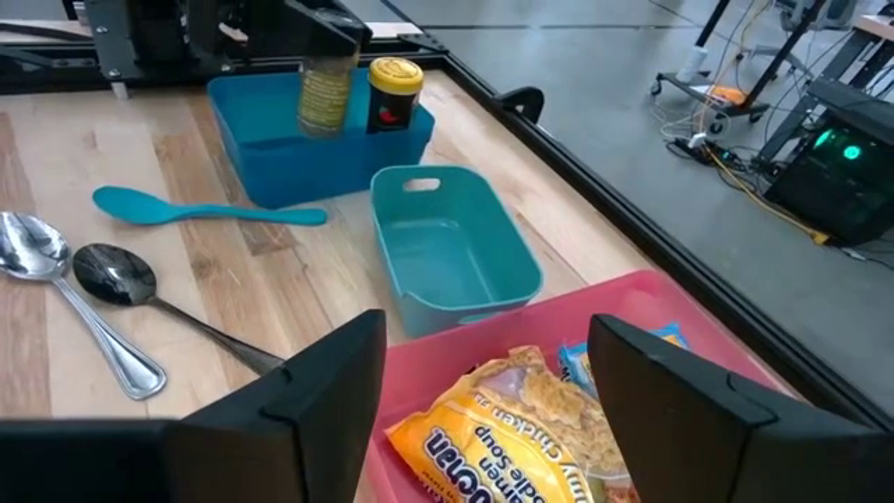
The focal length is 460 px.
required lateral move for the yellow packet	right
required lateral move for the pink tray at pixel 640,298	right
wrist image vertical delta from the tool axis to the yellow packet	down by 0.132 meters
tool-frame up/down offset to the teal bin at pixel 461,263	down by 0.094 meters
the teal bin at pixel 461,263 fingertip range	0.295 meters
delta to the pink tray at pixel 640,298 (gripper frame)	right by 0.140 meters, down by 0.101 meters and forward by 0.225 meters
